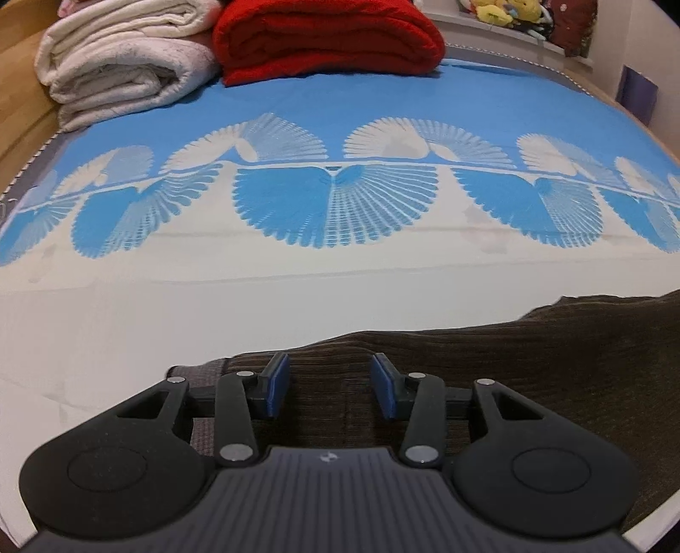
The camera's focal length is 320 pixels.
[request] Which has more distance from the camera: the point at (430, 190) or the point at (494, 88)?
[reply] The point at (494, 88).
[request] Which of these is closer to the viewer: the point at (471, 144) or the point at (457, 65)?
[reply] The point at (471, 144).
[request] How far off is the point at (109, 352) from whoever took this picture? Give it in millimeters. Roughly is fine.
[reply] 259mm.
[request] camera to the point at (519, 246) longer than camera to the point at (115, 214)? Write 1 for yes and 0 for no.
[reply] 0
[request] Measure the straight-line distance from the point at (457, 65) to the point at (471, 144). Give it in millimeters. Roughly is fine.
[reply] 579mm.
[request] How much distance lies between the point at (519, 246) and the point at (109, 352), point to point? Give it in millimeters. Roughly is fine.
[reply] 470mm.
